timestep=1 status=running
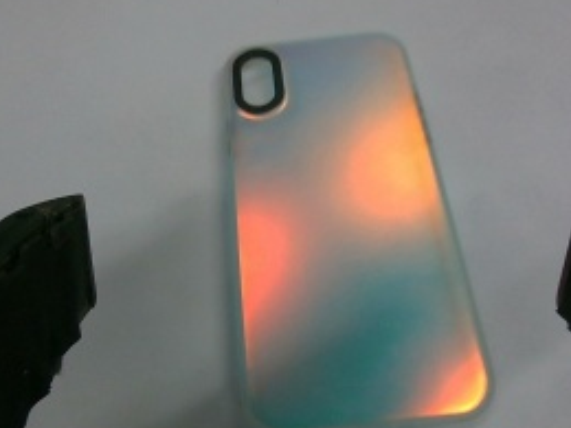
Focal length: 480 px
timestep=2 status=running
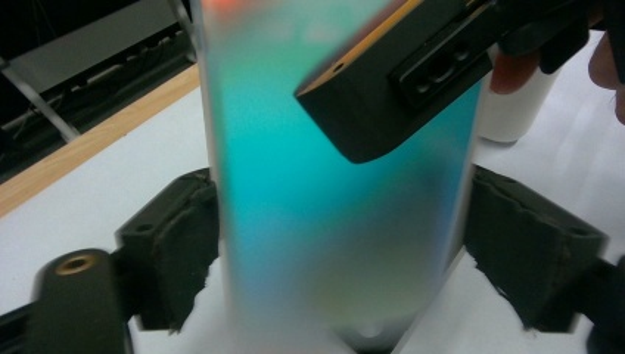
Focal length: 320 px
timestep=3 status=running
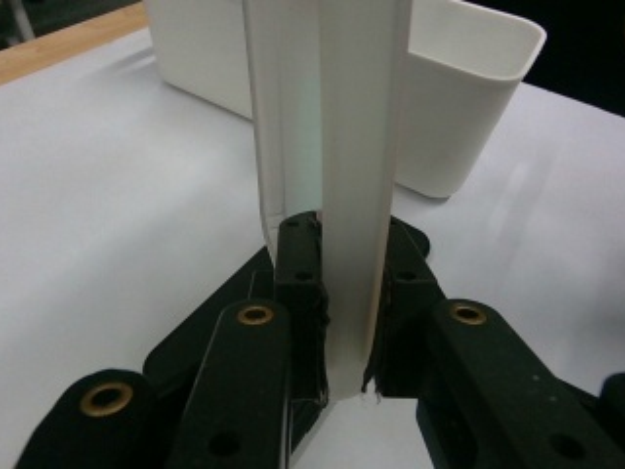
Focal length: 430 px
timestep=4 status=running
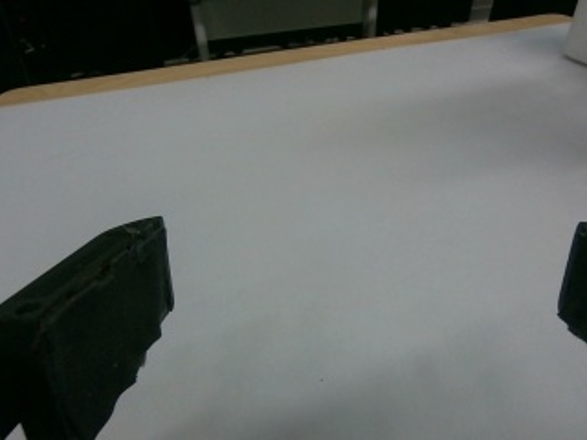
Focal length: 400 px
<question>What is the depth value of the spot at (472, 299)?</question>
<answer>Measured from the camera, the spot at (472, 299) is 18.6 cm away.</answer>
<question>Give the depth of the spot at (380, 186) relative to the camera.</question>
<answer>Along the camera's viewing axis, the spot at (380, 186) is 25.7 cm out.</answer>
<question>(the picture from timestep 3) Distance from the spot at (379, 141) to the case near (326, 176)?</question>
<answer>distance from the case near (326, 176) to the spot at (379, 141) is roughly 1.0 cm</answer>
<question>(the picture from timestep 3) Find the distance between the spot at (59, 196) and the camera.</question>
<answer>The scene depth at the spot at (59, 196) is 26.2 cm.</answer>
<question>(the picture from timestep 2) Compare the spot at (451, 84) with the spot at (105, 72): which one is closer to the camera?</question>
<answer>Of the spot at (451, 84) and the spot at (105, 72), the shallower in depth is the spot at (451, 84).</answer>
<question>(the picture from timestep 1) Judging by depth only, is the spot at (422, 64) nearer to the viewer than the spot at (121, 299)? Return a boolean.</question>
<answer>False</answer>
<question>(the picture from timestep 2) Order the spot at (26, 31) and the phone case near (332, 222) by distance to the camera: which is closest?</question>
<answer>Checking the spot at (26, 31) against the phone case near (332, 222), the one with less depth is the phone case near (332, 222).</answer>
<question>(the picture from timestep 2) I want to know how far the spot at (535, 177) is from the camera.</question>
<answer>The depth of the spot at (535, 177) is 24.5 cm.</answer>
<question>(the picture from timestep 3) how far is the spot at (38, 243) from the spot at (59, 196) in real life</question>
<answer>Between the spot at (59, 196) and the spot at (38, 243), the distance is 3.9 cm.</answer>
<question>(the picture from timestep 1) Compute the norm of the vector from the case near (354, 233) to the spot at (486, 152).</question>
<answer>The distance from the case near (354, 233) to the spot at (486, 152) is 6.1 cm.</answer>
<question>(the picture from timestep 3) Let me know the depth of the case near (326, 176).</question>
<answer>The camera's distance to the case near (326, 176) comes out to 6.6 cm.</answer>
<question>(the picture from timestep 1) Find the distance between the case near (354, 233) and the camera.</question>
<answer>The photo places the case near (354, 233) at a depth of 17.0 cm.</answer>
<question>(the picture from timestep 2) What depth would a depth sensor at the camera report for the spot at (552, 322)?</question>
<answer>The z-distance from the camera to the spot at (552, 322) is 7.2 cm.</answer>
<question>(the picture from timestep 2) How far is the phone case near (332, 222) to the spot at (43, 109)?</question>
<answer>From the phone case near (332, 222) to the spot at (43, 109) it is 171.9 cm.</answer>
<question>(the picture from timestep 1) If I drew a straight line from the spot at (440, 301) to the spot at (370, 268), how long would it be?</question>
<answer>Between the spot at (440, 301) and the spot at (370, 268), the distance is 2.5 cm.</answer>
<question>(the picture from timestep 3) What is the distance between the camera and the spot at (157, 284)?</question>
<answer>The scene depth at the spot at (157, 284) is 22.7 cm.</answer>
